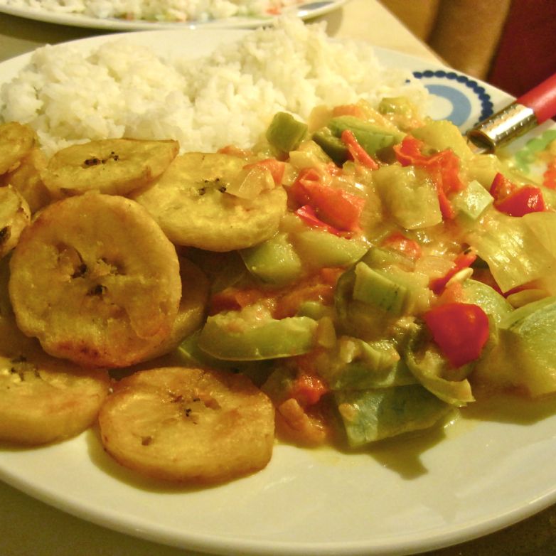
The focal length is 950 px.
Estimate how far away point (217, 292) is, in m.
0.272
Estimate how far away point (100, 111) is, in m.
0.320
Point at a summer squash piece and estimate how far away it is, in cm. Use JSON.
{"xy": [547, 348], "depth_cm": 25.7}
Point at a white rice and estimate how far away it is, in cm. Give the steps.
Position in the image: (197, 89)
Edges: (4, 104), (407, 71)
Size in the image = sqrt((407 - 4)**2 + (104 - 71)**2) = 404 px
Physical size ~ 14.3 cm
Distance from the camera = focal length * physical size / size in the image = 950 * 14.3 / 404 = 33.6 cm
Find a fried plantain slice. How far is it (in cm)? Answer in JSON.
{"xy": [8, 383], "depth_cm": 23.4}
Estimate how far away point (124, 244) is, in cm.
24.4
